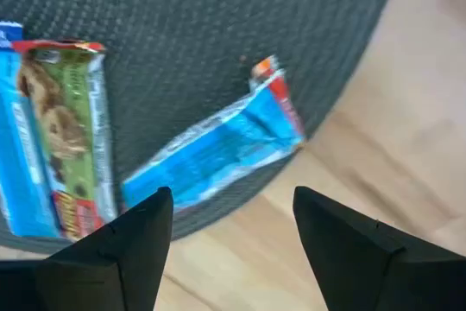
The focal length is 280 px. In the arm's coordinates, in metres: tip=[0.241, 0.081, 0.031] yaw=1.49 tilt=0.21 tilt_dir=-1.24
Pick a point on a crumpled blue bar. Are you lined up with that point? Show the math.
Crumpled blue bar: at (215, 147)
Going straight down, the gripper lands at: (247, 170)
Gap right in the picture: about -0.015 m
Gap up in the picture: about 0.011 m
Picture right, in the arm's axes = (cos(yaw), sin(yaw)) = (cos(1.49), sin(1.49)) = (0.081, 0.997)
Picture up, in the arm's axes = (-sin(yaw), cos(yaw)) = (-0.997, 0.081)
Move = gap right * picture right + gap up * picture up = -0.015 * (0.081, 0.997) + 0.011 * (-0.997, 0.081) = (-0.012, -0.014) m
New position = tip + move = (0.241, 0.081) + (-0.012, -0.014) = (0.229, 0.067) m
Length of the move = sqrt((-0.012)^2 + (-0.014)^2) = 0.018 m
Lined up (within 0.02 m)? 0.018 < 0.02, so yes
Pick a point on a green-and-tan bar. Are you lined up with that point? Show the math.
Green-and-tan bar: at (64, 122)
Going straight down, the gripper lands at: (247, 170)
Gap right in the picture: about -0.088 m
Gap up in the picture: about 0.020 m
Picture right, in the arm's axes = (cos(yaw), sin(yaw)) = (cos(1.49), sin(1.49)) = (0.081, 0.997)
Picture up, in the arm's axes = (-sin(yaw), cos(yaw)) = (-0.997, 0.081)
Move = gap right * picture right + gap up * picture up = -0.088 * (0.081, 0.997) + 0.020 * (-0.997, 0.081) = (-0.027, -0.086) m
New position = tip + move = (0.241, 0.081) + (-0.027, -0.086) = (0.214, -0.005) m
Length of the move = sqrt((-0.027)^2 + (-0.086)^2) = 0.090 m
Lined up (within 0.02 m)? 0.090 >= 0.02, so no
